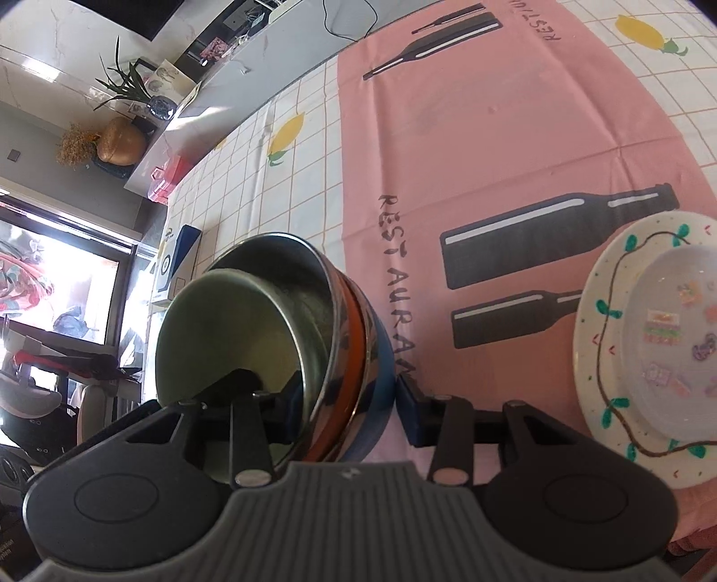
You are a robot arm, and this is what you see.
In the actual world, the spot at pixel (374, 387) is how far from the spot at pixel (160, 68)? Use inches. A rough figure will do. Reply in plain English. The 3D distance between the spot at pixel (374, 387) and the spot at pixel (160, 68) comes to 79 inches.
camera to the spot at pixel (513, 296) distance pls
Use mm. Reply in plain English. The spot at pixel (513, 296) appears at a camera distance of 189 millimetres.
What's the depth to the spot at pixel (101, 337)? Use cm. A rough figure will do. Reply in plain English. Seen from the camera, the spot at pixel (101, 337) lies at a depth of 194 centimetres.
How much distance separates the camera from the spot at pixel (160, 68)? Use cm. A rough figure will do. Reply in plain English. The range from the camera to the spot at pixel (160, 68) is 126 centimetres.
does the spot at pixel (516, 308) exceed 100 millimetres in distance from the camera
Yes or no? Yes
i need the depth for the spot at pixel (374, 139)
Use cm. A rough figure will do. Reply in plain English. From the lens, the spot at pixel (374, 139) is about 30 centimetres away.
